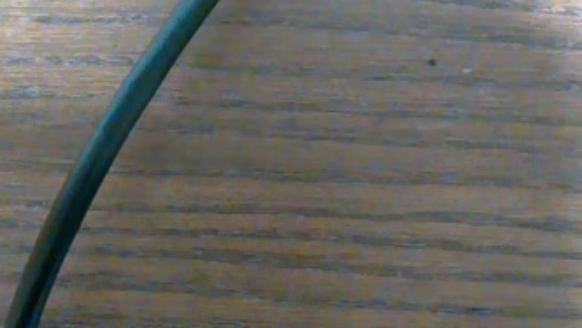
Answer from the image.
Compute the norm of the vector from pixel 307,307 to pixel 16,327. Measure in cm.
My estimate is 5.0 cm.
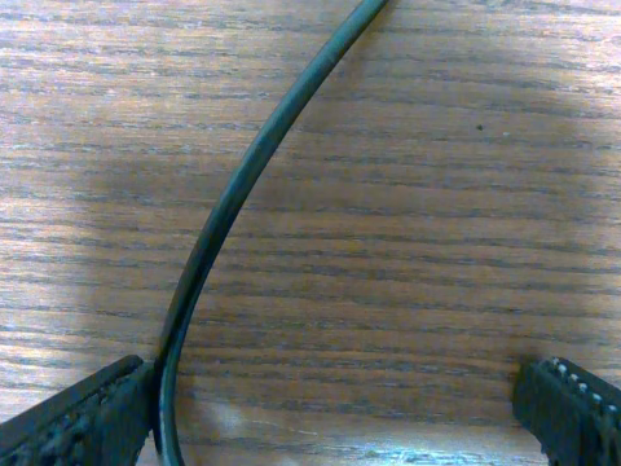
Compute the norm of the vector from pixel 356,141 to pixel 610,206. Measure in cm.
My estimate is 6.1 cm.
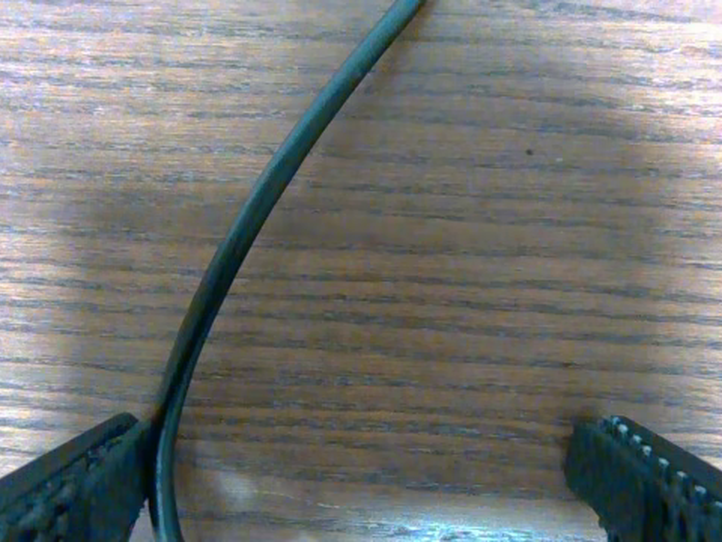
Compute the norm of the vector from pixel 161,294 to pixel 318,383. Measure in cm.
My estimate is 3.6 cm.
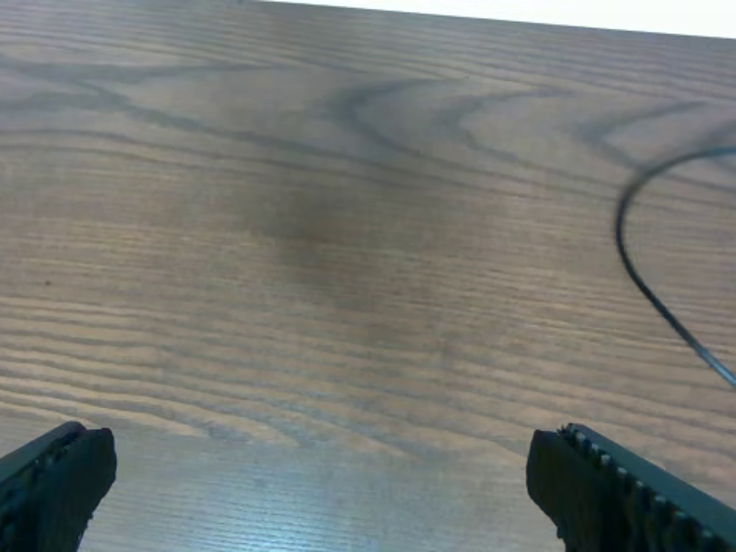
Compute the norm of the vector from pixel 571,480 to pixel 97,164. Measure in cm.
My estimate is 38.2 cm.
